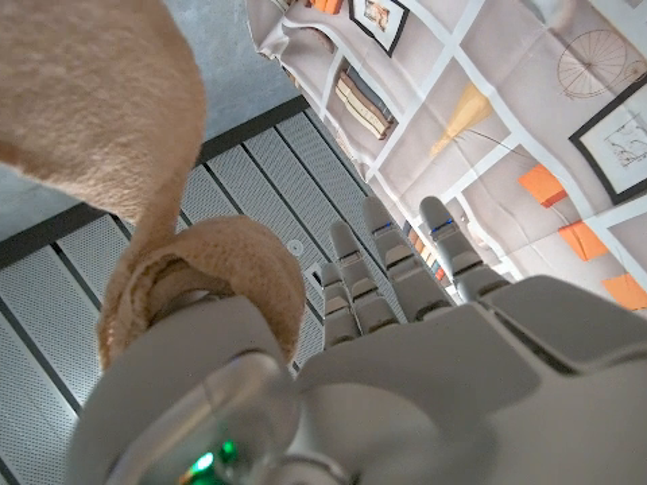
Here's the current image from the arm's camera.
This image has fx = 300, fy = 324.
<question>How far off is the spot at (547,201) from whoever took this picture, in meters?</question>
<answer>0.447m</answer>
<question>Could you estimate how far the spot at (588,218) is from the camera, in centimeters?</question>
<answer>41.2cm</answer>
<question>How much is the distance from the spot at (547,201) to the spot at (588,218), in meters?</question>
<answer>0.056m</answer>
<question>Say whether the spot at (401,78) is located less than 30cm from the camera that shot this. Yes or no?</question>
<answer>no</answer>
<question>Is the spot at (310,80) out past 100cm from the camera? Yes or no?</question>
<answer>no</answer>
